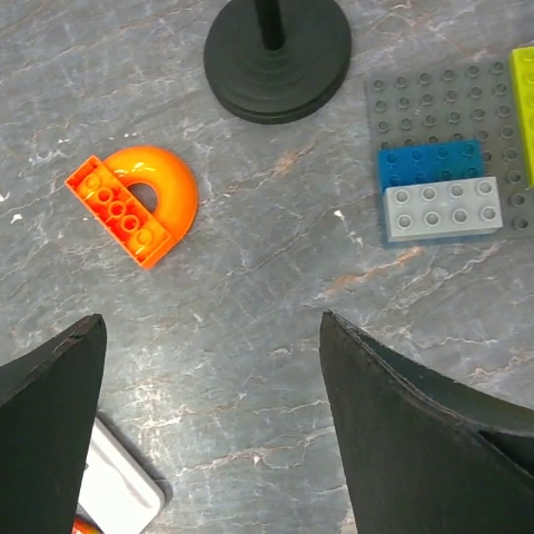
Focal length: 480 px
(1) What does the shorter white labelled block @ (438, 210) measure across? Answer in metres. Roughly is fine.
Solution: 0.03 m.
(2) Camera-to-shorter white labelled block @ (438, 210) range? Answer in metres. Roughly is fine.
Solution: 0.29 m.
